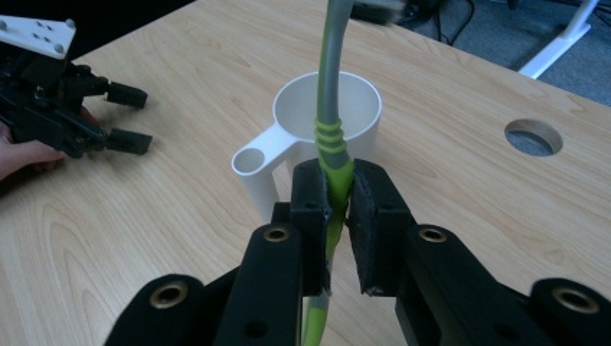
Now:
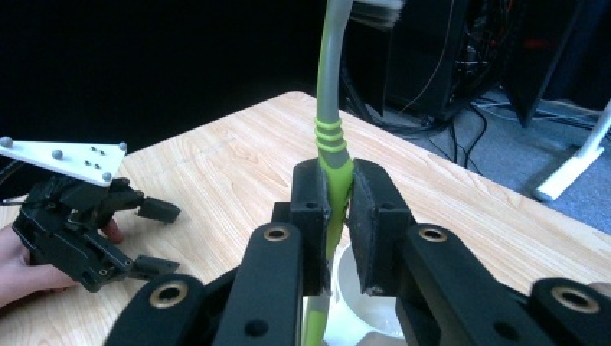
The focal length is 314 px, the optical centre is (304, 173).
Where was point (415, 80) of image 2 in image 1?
out of view
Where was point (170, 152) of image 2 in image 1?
[132, 46]
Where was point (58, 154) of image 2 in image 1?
[2, 25]
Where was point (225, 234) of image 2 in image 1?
[193, 112]
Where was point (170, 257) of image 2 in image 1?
[143, 132]
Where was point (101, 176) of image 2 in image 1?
[53, 48]
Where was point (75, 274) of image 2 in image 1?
[56, 144]
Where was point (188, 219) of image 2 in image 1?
[157, 104]
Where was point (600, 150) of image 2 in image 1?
[586, 28]
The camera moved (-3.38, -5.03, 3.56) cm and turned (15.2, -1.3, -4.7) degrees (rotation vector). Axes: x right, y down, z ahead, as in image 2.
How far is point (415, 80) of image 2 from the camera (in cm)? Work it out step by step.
Match in image 1: out of view, so can't triangulate
Depth by eye ~ 153.2 cm
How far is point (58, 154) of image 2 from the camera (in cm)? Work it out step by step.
Match in image 1: (2, 25)
Lens distortion: small
Without the rotation = (2, 25) rotated by (-15.2, 1.3, 4.7) degrees = (50, 99)
Shift in y = 99 - 154 = -55 px
Pixels from centre = 99 - 173 = -74 px
Depth = (focal length * move down - pixels from centre * move ahead) / shift = (314 * (-5.03) - (-74) * 3.56) / (-55) = (-1579.42 - (-263.44)) / (-55) = -1315.98 / (-55) = 23.9 cm
